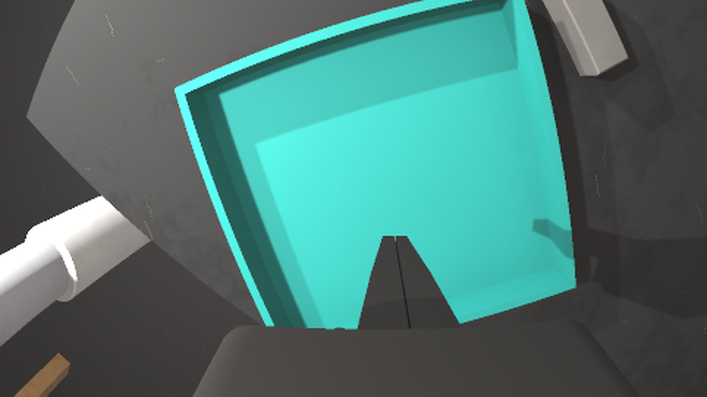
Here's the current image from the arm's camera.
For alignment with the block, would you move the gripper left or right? Looks like right.
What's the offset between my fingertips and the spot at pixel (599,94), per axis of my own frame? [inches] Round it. Move 7 inches right, 3 inches up and 5 inches forward.
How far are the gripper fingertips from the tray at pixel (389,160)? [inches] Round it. roughly 5 inches
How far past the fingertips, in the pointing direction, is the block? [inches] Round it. Still 4 inches.
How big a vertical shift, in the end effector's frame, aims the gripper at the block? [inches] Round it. Go 5 inches up.
